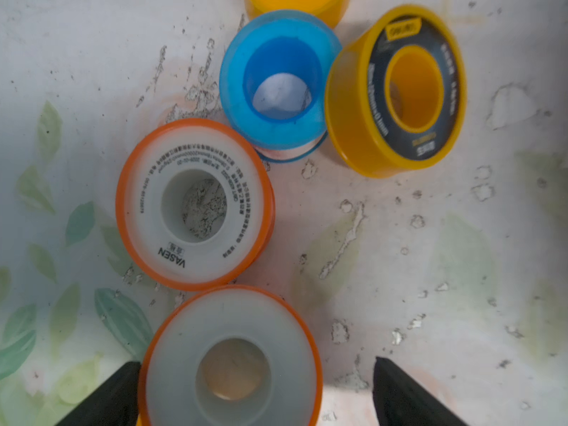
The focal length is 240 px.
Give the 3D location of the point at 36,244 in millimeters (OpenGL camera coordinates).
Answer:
(-144, -17, -122)

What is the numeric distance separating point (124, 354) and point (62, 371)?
0.041 m

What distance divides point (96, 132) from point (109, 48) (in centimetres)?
4.3

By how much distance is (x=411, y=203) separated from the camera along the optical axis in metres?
0.124

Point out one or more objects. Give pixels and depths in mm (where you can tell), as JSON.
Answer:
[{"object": "plain orange roll", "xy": [231, 365], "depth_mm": 120}, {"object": "black-labelled yellow roll", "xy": [398, 91]}]

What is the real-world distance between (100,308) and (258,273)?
0.092m

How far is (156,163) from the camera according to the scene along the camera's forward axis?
0.102 m

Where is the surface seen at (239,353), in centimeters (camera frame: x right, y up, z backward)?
(-2.4, -6.9, -12.0)

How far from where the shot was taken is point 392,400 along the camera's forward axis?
0.266ft

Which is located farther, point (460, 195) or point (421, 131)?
point (460, 195)

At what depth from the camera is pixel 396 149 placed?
9.5 cm

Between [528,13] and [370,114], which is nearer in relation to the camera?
[370,114]

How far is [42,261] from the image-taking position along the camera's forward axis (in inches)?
4.79

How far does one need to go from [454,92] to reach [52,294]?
21.8cm

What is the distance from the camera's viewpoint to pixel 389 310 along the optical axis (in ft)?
0.400

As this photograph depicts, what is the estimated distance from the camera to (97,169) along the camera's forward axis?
0.406 ft

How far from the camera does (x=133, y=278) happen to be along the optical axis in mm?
121

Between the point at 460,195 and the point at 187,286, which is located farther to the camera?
the point at 460,195
